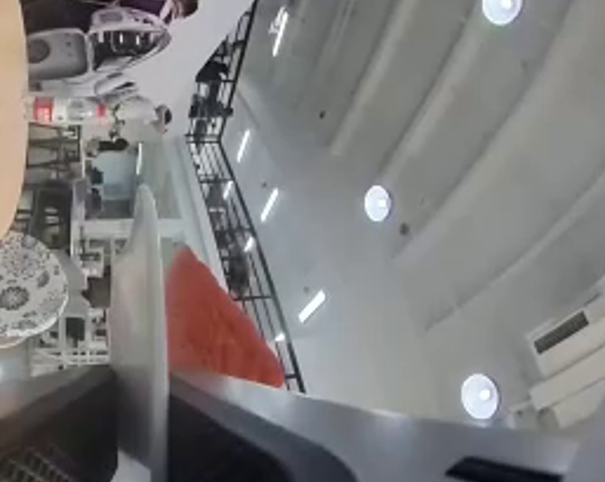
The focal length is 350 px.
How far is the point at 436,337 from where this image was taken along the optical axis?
564.4 cm

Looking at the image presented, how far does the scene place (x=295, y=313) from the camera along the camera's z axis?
586.2 cm

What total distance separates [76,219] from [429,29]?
5420 mm

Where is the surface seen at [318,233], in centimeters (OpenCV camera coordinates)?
(28.6, -12.0, 656.3)

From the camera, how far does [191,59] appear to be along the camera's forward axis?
4040 millimetres

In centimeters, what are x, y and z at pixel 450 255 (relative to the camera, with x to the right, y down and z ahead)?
(209.2, 21.7, 544.6)

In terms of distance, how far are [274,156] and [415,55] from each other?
3204 millimetres

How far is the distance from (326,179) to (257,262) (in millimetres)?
2041

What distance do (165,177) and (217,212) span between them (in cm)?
114.8

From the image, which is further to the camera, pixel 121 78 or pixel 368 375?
pixel 368 375

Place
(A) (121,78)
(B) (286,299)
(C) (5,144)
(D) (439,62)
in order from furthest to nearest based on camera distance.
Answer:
(B) (286,299), (D) (439,62), (A) (121,78), (C) (5,144)

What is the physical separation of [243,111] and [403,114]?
124.24 inches

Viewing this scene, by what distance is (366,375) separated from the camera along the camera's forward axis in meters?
5.501

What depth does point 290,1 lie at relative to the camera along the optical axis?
19.866ft

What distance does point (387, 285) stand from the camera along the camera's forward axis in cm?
625.0

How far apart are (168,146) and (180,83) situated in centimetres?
195.9

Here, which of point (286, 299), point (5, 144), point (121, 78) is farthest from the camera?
point (286, 299)

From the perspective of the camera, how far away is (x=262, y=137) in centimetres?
744.2

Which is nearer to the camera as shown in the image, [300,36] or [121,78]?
[121,78]

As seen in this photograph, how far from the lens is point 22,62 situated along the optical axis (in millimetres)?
590

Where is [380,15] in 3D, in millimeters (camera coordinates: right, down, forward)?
(1537, -3553, 5599)

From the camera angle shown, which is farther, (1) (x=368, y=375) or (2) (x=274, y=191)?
(2) (x=274, y=191)

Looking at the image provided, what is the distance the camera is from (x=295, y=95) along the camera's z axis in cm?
725.8
